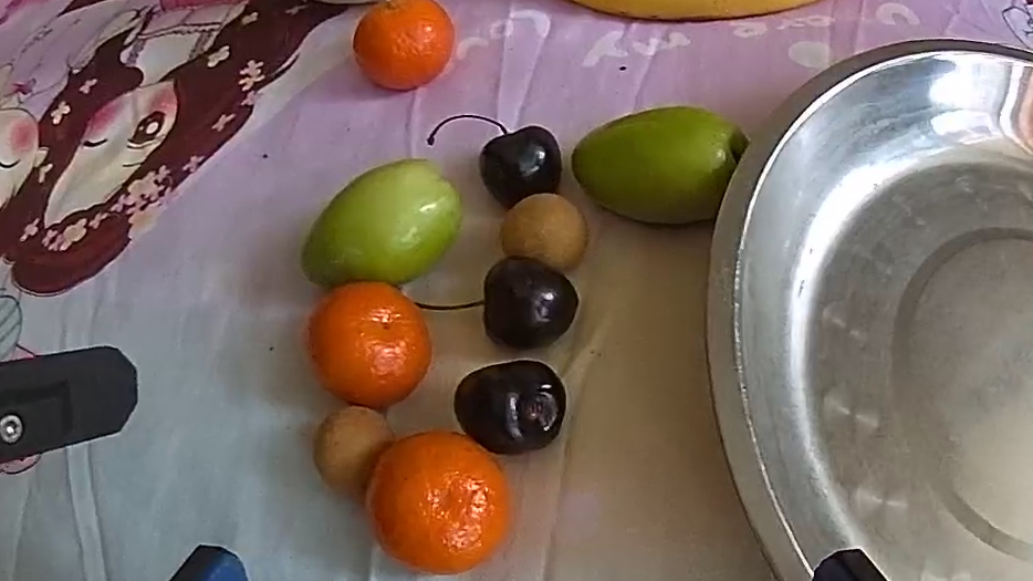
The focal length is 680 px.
Printing this photo line by line beginning at the top, would the dark cherry @ x=513, y=403 start printing later than the tangerine @ x=440, y=493? Answer: No.
If you index the photo as a matrix with rows counted from the top, does the tangerine @ x=440, y=493 sit in a later row than the dark cherry @ x=513, y=403? Answer: Yes.
Suppose the picture is shown in a mirror. Does the steel bowl @ x=1005, y=353 then appear on the right? Answer: No.
